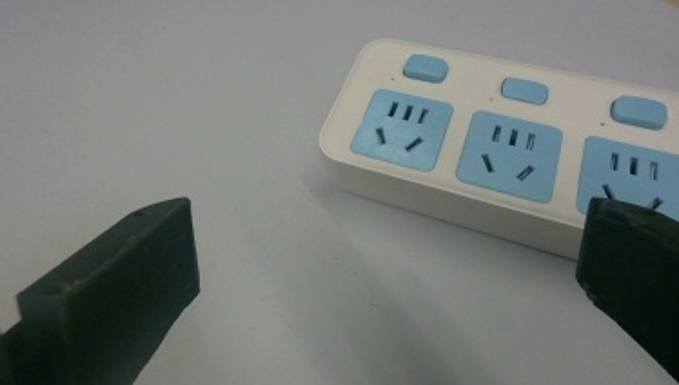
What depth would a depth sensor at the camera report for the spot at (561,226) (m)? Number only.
0.133
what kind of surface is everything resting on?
it's a plain, smooth, pale grey or whitish surface.
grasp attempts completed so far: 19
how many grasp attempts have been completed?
19 grasp attempts
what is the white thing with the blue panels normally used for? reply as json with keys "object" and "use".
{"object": "power strip", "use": "plugging several electrical devices into one power source"}
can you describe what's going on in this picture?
a white power strip with light blue sockets and switches sits on a plain pale surface, running off the right side of the view. two dark gripper fingers poke in from the lower left and lower right, and nothing is held between them.
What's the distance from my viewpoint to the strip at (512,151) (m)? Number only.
0.146
